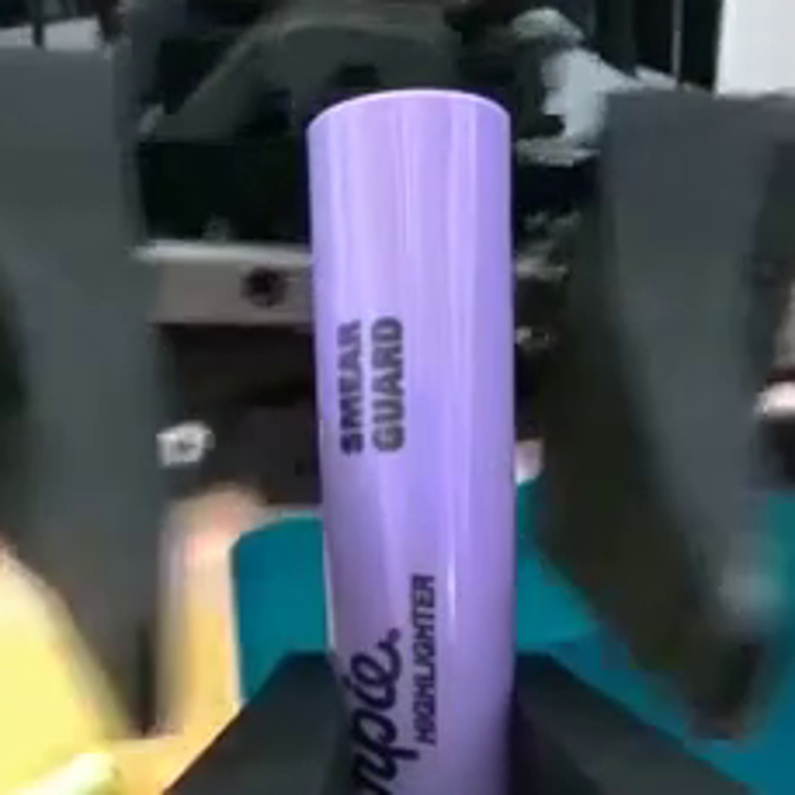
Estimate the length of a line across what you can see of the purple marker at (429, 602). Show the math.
True span ≈ 1.5 cm
Endpoints: (332, 605), (512, 600)
Span in the image = √((512 − 332)² + (605 − 600)²) = 180 px
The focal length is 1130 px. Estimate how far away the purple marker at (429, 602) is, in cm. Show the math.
Depth = focal length × true span ÷ span in the image = 1130 × 1.5 ÷ 180 = 9.4 cm
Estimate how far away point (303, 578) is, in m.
0.424
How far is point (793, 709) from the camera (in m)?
0.395
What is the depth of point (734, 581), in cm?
8.6
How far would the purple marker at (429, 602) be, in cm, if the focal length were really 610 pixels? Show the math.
Depth = focal length × true span ÷ span in the image = 610 × 1.5 ÷ 180 = 5.1 cm
